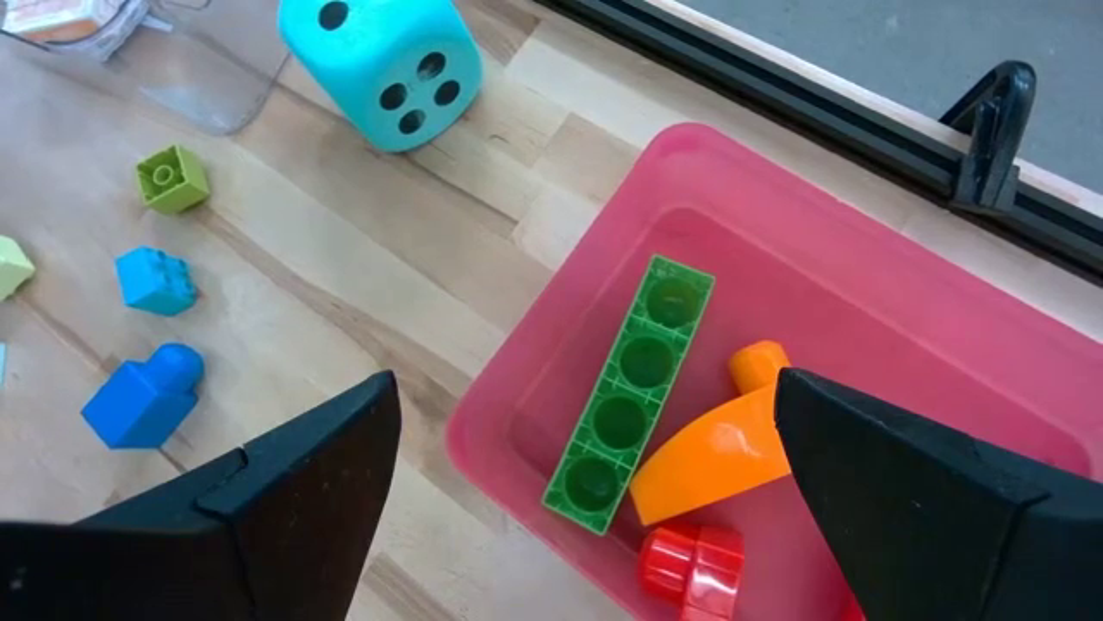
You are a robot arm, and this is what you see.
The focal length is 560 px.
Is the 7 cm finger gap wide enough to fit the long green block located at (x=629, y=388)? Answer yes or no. Yes.
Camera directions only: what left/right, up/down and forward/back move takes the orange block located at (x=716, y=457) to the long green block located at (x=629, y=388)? 3.6 cm to the left; 2.9 cm up; 1.1 cm forward.
